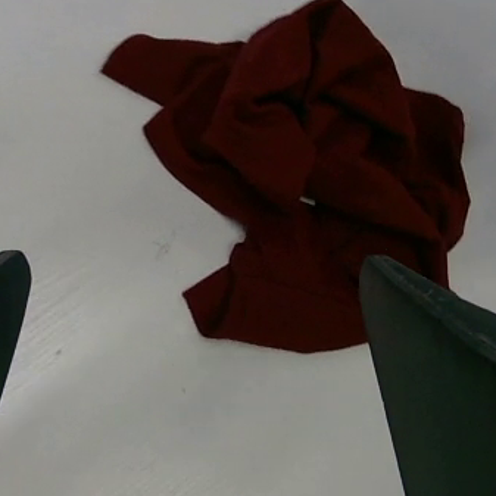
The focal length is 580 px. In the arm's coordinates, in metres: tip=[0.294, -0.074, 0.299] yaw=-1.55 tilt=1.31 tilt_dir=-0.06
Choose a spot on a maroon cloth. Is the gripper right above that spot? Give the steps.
Maroon cloth: at (290, 125)
Going straight down, the gripper lands at: (86, 380)
Gap right in the picture ≈ 0.124 m
Gap up in the picture ≈ 0.178 m
Picture right, in the arm's axes = (cos(yaw), sin(yaw)) = (cos(-1.55), sin(-1.55)) = (0.021, -1.000)
Picture up, in the arm's axes = (-sin(yaw), cos(yaw)) = (1.000, 0.021)
Move = gap right × picture right + gap up × picture up = 0.124 × (0.021, -1.000) + 0.178 × (1.000, 0.021) = (0.181, -0.120) m
New position = tip + move = (0.294, -0.074) + (0.181, -0.120) = (0.475, -0.194) m
Length of the move = √(0.181² + (-0.120)²) = 0.217 m
Lined up (within 0.02 m)? 0.217 ≥ 0.02, so no
